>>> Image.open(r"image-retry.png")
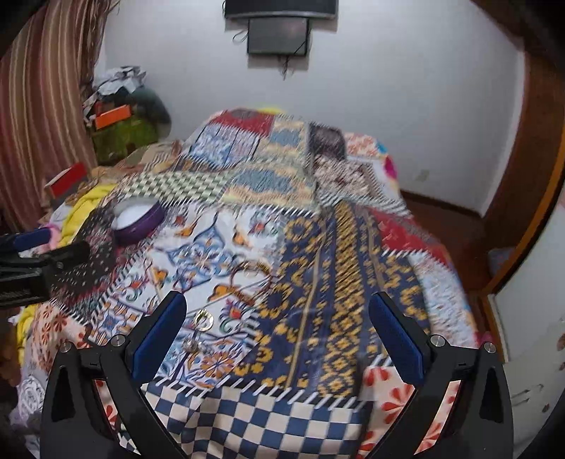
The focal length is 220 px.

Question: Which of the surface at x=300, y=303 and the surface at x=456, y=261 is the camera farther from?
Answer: surface at x=456, y=261

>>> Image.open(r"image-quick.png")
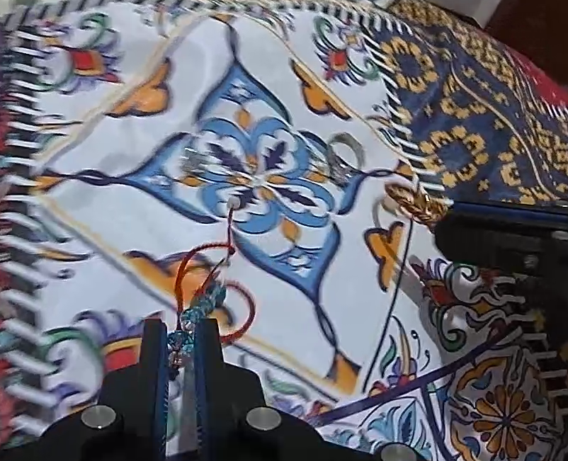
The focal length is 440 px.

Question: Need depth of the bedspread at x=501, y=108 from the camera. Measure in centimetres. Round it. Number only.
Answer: 24

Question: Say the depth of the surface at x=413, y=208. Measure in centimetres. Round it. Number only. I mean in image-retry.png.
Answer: 151

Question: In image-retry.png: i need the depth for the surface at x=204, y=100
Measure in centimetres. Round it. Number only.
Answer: 138

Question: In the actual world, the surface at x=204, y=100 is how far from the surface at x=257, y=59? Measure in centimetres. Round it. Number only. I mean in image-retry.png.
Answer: 52

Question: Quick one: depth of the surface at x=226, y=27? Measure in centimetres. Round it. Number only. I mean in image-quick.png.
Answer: 20

